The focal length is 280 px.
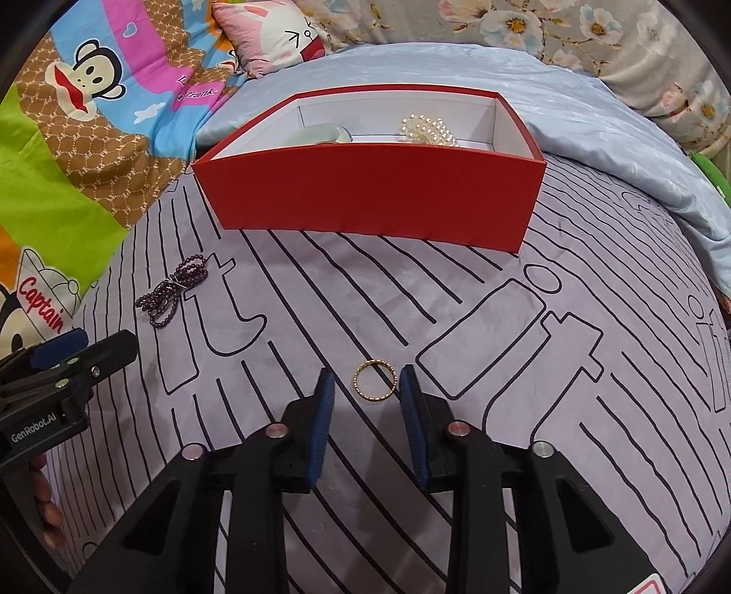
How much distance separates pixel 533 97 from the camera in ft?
0.983

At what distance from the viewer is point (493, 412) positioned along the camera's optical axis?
11.2cm

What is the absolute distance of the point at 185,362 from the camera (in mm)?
144

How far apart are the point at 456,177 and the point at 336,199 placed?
0.238 ft

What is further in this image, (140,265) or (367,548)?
(140,265)

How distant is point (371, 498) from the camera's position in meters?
0.099

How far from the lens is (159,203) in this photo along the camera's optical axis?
270 mm

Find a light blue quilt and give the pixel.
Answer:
[594,119]

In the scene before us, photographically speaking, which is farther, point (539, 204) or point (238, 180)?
point (539, 204)

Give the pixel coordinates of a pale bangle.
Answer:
[319,135]

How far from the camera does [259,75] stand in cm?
57.7

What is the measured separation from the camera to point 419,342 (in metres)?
0.136

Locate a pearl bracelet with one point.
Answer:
[427,130]

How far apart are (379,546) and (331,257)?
0.523ft

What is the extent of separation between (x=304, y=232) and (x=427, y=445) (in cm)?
16.2

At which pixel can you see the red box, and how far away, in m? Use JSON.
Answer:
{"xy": [365, 192], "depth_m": 0.154}

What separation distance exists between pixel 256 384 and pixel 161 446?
7.5 cm

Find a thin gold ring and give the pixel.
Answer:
[373,395]

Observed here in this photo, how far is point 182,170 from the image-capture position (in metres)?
0.332

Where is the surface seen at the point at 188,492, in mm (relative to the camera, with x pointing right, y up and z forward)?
(-45, -46, 49)

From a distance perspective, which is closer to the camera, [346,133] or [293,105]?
[346,133]

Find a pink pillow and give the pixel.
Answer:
(270, 36)

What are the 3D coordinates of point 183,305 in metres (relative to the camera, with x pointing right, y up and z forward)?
(-0.129, 0.001, 0.169)
